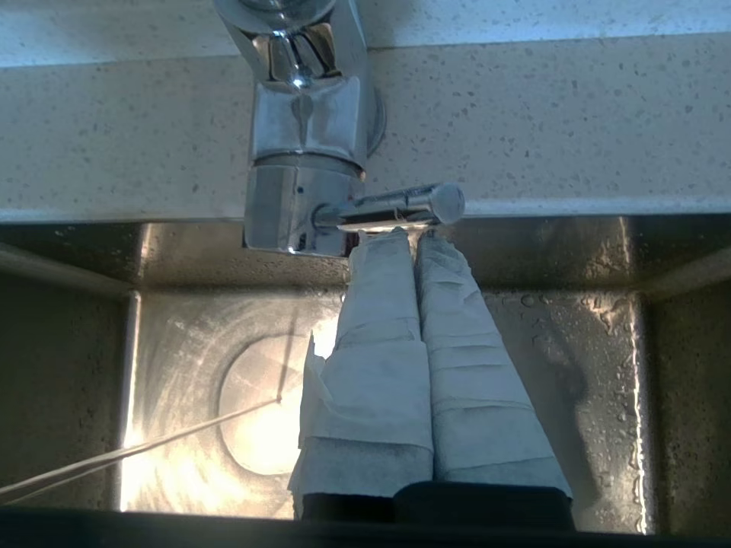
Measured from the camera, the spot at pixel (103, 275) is 17.0 inches away.
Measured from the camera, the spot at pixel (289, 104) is 8.4 inches away.
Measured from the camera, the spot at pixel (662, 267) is 14.0 inches away.
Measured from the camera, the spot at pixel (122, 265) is 15.4 inches away.
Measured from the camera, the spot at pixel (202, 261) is 14.9 inches away.
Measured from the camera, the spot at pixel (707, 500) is 13.8 inches away.
